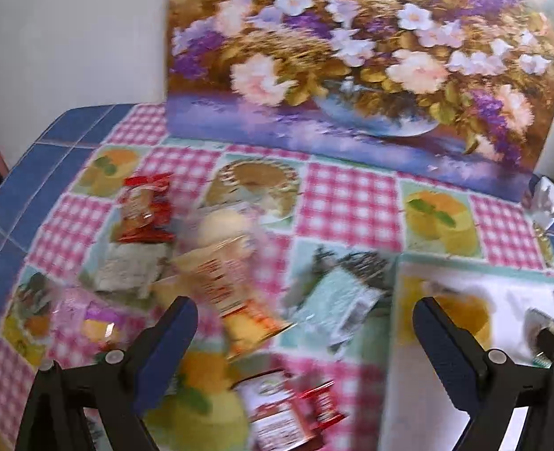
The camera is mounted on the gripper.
Pick the nearer of point column 132, row 294 and the checked table seen at column 349, row 202. Use a full sentence.
Point column 132, row 294 and the checked table seen at column 349, row 202 differ in depth, and the closer of them is point column 132, row 294.
distance the red packet seen at column 147, row 209 and the checked table seen at column 349, row 202
A rough figure will do. Use a full sentence.
The direct distance between the red packet seen at column 147, row 209 and the checked table seen at column 349, row 202 works out to 9 in.
How far into the scene is the red packet seen at column 147, row 209, counting from the camera? A rough figure will do. Use a full sentence.
Seen from the camera, the red packet seen at column 147, row 209 lies at a depth of 11 in.
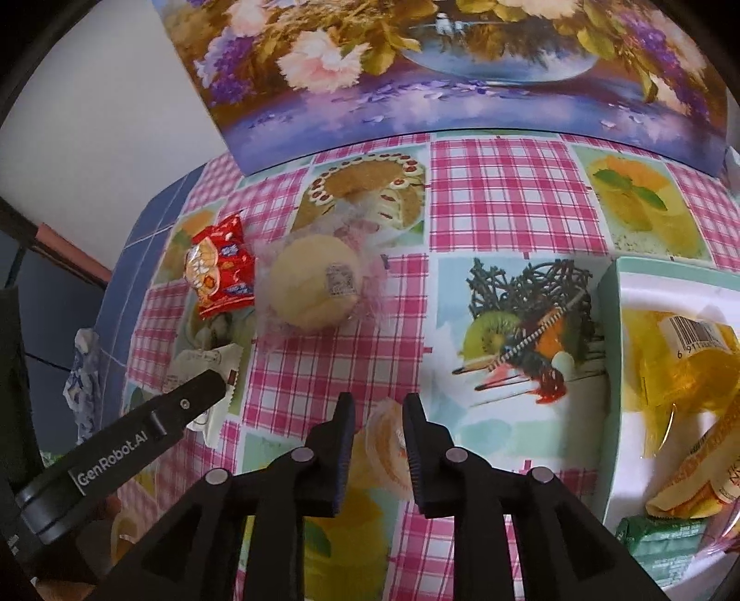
Pick the nearer of the bun seen at column 317, row 282 and the red bag seen at column 222, row 268. Use a full sentence.
The bun seen at column 317, row 282 and the red bag seen at column 222, row 268 differ in depth, and the closer of them is the bun.
distance point column 382, row 447 and the bun seen at column 317, row 282
A rough figure will do. Use a full sentence.
The direct distance between point column 382, row 447 and the bun seen at column 317, row 282 works out to 4 in.
How far into the scene is point column 258, row 340, counting from the camera? A rough figure will do. Use a full sentence.
Seen from the camera, point column 258, row 340 lies at a depth of 8 in.
